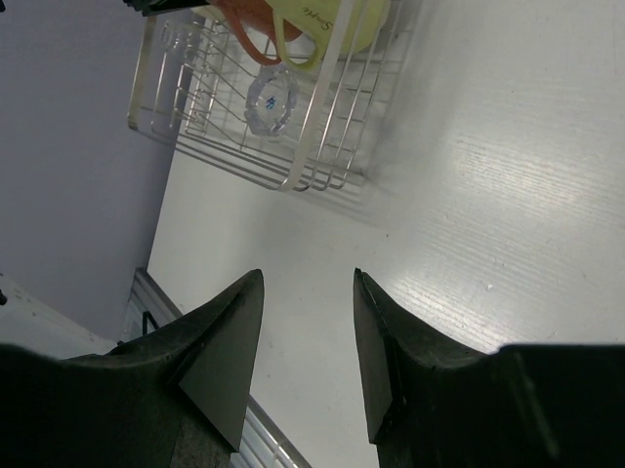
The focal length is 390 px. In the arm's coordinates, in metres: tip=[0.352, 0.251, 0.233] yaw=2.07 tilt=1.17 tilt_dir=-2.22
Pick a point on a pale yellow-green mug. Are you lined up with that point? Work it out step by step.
Pale yellow-green mug: pixel (313, 17)
Where the gripper would land if it went straight down: (505, 279)
Offset right in the image ≈ -0.114 m
Offset up in the image ≈ 0.230 m
Image right, in the arm's axes = (cos(yaw), sin(yaw)) = (cos(2.07), sin(2.07)) = (-0.479, 0.878)
Image up, in the arm's axes = (-sin(yaw), cos(yaw)) = (-0.878, -0.479)
Move = offset right × image right + offset up × image up = -0.114 × (-0.479, 0.878) + 0.230 × (-0.878, -0.479) = (-0.147, -0.210) m
New position = tip + move = (0.352, 0.251) + (-0.147, -0.210) = (0.205, 0.041) m
Length of the move = √((-0.147)² + (-0.210)²) = 0.256 m
Lined up (within 0.02 m)? 0.256 ≥ 0.02, so no
